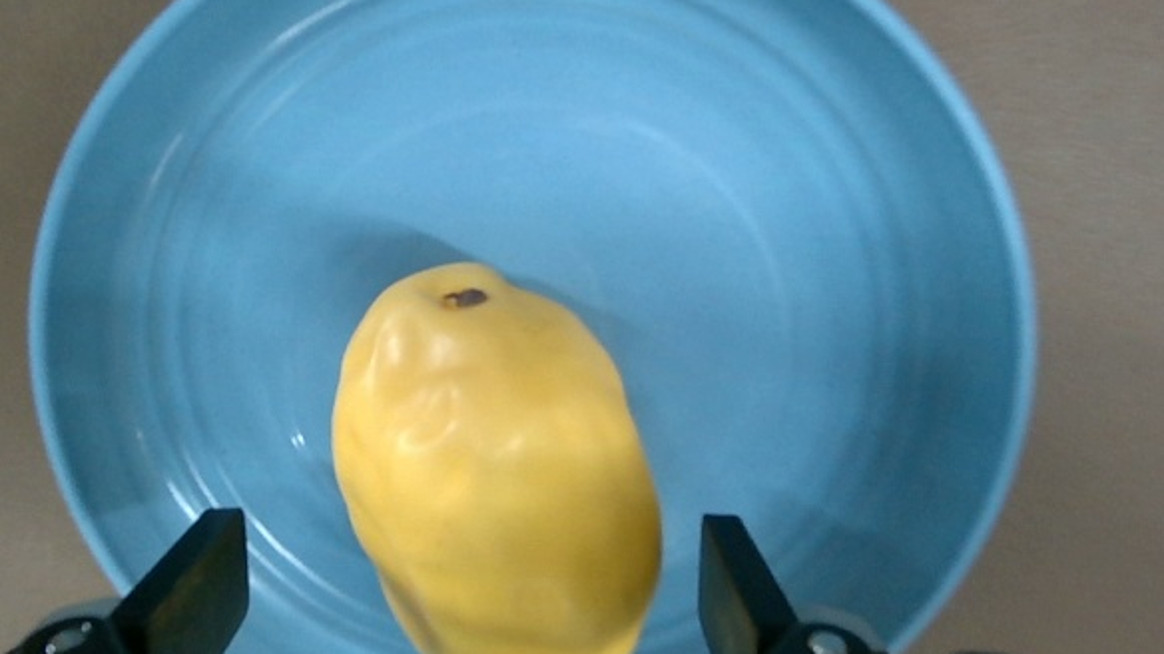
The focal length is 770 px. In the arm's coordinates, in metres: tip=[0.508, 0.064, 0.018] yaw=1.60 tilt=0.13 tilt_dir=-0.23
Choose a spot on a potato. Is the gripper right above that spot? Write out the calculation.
Potato: pixel (495, 487)
Where the gripper would land: (480, 531)
Error right in the picture ≈ 0.006 m
Error up in the picture ≈ 0.031 m
Picture right, in the arm's axes = (cos(yaw), sin(yaw)) = (cos(1.60), sin(1.60)) = (-0.029, 1.000)
Picture up, in the arm's axes = (-sin(yaw), cos(yaw)) = (-1.000, -0.029)
Move = error right * picture right + error up * picture up = 0.006 * (-0.029, 1.000) + 0.031 * (-1.000, -0.029) = (-0.031, 0.005) m
Goal = tip + move = (0.508, 0.064) + (-0.031, 0.005) = (0.477, 0.069) m
Length of the move = sqrt((-0.031)^2 + 0.005^2) = 0.031 m
Lined up (within 0.02 m)? 0.031 >= 0.02, so no
